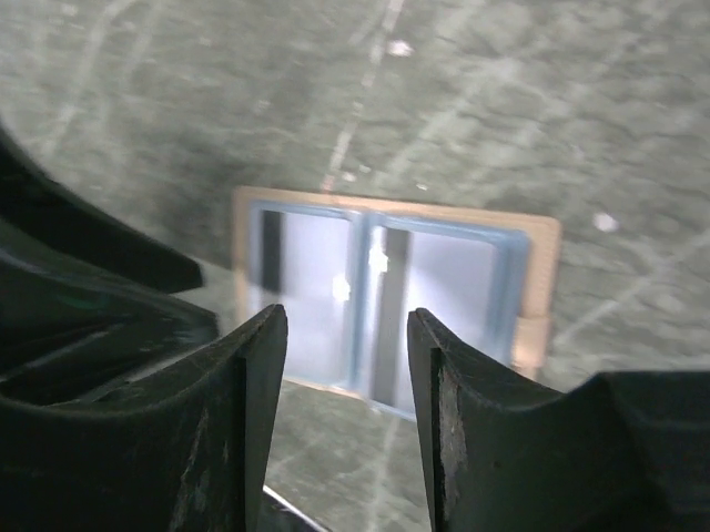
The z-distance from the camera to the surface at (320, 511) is 0.26 m.
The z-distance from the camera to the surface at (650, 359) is 0.18 m.
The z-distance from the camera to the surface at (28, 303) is 0.15 m.
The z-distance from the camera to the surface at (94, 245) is 0.19 m.
